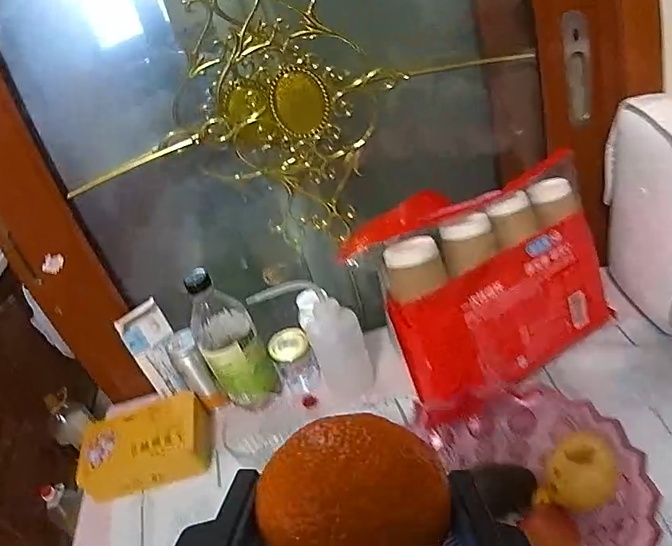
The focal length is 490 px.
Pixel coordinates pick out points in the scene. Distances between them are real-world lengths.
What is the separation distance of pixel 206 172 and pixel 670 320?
59.9 centimetres

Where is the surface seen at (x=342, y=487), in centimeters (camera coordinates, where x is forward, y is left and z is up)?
(8.5, -0.1, -4.0)

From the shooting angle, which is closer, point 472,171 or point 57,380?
point 472,171

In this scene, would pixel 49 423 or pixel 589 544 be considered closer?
pixel 589 544

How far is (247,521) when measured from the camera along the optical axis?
0.293ft

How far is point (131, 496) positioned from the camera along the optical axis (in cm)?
54.6

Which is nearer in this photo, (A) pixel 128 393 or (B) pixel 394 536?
(B) pixel 394 536

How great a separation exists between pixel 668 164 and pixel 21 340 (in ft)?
5.992

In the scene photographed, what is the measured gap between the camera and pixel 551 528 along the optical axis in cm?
33.3

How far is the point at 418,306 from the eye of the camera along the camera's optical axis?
1.533 ft

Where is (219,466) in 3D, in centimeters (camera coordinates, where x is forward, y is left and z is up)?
(55.5, 14.4, -23.3)

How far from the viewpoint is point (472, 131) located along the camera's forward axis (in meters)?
0.598

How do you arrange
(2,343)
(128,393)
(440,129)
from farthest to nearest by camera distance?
(2,343)
(128,393)
(440,129)

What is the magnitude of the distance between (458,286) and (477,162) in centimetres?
22.9

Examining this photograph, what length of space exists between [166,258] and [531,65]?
52.7cm

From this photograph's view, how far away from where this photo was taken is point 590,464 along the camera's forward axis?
13.69 inches

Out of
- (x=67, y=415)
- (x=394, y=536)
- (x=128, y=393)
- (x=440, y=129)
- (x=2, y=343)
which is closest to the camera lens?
(x=394, y=536)

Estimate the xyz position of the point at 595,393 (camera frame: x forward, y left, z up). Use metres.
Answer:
(0.500, -0.303, -0.130)

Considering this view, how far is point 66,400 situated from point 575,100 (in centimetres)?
172.5

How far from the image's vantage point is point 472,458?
45.7cm

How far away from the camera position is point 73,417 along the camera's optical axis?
1493 millimetres

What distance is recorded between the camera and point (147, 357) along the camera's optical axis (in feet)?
2.024

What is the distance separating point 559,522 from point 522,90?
1.635 ft
